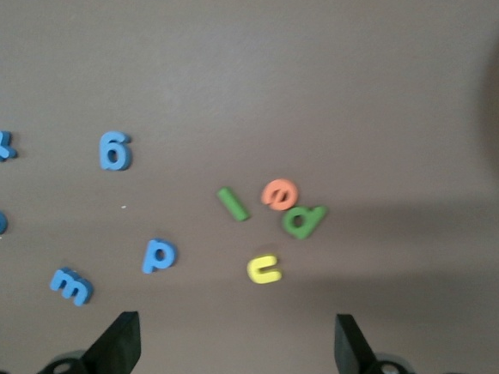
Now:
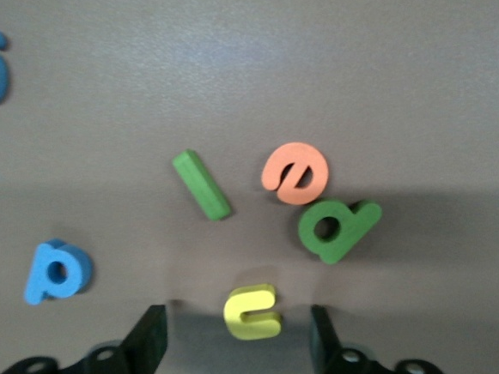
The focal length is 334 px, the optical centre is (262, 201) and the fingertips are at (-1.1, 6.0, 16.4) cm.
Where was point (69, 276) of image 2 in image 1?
[166, 256]
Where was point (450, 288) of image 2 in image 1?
[368, 248]
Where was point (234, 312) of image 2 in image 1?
[252, 269]
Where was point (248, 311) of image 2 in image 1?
[261, 268]
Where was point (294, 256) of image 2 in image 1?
[283, 236]
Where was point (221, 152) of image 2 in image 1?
[241, 186]
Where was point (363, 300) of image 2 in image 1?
[322, 258]
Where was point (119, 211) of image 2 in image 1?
[190, 220]
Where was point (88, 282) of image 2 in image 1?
[175, 259]
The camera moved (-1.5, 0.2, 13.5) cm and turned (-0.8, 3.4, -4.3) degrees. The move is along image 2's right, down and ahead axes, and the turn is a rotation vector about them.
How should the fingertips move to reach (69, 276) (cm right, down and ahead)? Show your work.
Match in image 1: (166, 256)
Lens distortion: small
Corrected for the turn = (166, 256) rotated by (0.8, -3.4, 4.3) degrees = (141, 244)
Parallax in x = 141 - 69 = 72 px
Pixels from centre = 141 - 262 = -121 px
Depth = (focal length · move right - pixels from centre · move ahead) / parallax = (334 · (-1.5) - (-121) · 13.5) / 72 = (-501 - (-1633.5)) / 72 = 1132.5 / 72 = 15.7 cm
Right of the camera = (x - centre x) · depth / focal length = (69 - 262) · 15.7 / 334 = -9.1 cm
Down from the camera = (y - centre y) · depth / focal length = (276 - 201) · 15.7 / 334 = 3.5 cm
Offset = (right, down, depth) - fingertips = (-9.1, 3.5, 15.7) - (-1.1, 6.0, 16.4) = (-8.0, -2.5, -0.7) cm
Would closing now pinch that exact spot? no
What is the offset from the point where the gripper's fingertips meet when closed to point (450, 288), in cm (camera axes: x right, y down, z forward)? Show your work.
Match in image 1: (368, 248)
Lens distortion: small
Corrected for the turn = (368, 248) rotated by (0.8, -3.4, 4.3) degrees = (343, 249)
Parallax in x = 343 - 450 = -107 px
Pixels from centre = 343 - 262 = 81 px
Depth = (focal length · move right - pixels from centre · move ahead) / parallax = (334 · (-1.5) - 81 · 13.5) / (-107) = (-501 - 1093.5) / (-107) = -1594.5 / (-107) = 14.9 cm
Right of the camera ≈ 8.5 cm
Down from the camera ≈ 4.0 cm
Offset = (right, down, depth) - fingertips = (8.5, 4.0, 14.9) - (-1.1, 6.0, 16.4) = (9.6, -2.0, -1.5) cm
Would closing now pinch that exact spot? no
